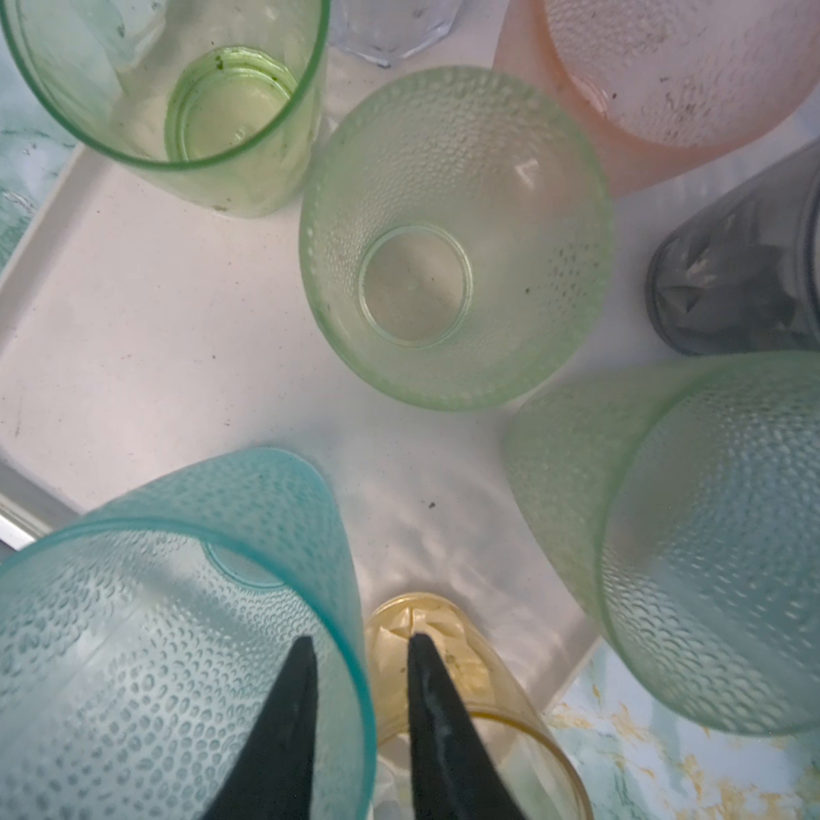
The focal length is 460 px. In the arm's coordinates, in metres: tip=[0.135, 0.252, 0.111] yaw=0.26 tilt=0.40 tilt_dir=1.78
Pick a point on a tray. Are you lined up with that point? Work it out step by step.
Tray: pixel (143, 357)
Spot straight below the gripper: (349, 509)
Offset right in the picture ≈ -0.084 m
Offset up in the picture ≈ 0.059 m
Picture right, in the arm's axes = (cos(yaw), sin(yaw)) = (cos(0.26), sin(0.26)) = (0.966, 0.257)
Picture up, in the arm's axes = (-sin(yaw), cos(yaw)) = (-0.257, 0.966)
Move = offset right * picture right + offset up * picture up = -0.084 * (0.966, 0.257) + 0.059 * (-0.257, 0.966) = (-0.096, 0.035) m
New position = tip + move = (0.135, 0.252) + (-0.096, 0.035) = (0.039, 0.287) m
Distance to move = sqrt((-0.096)^2 + 0.035^2) = 0.102 m
Lined up (within 0.02 m)? 0.102 >= 0.02, so no
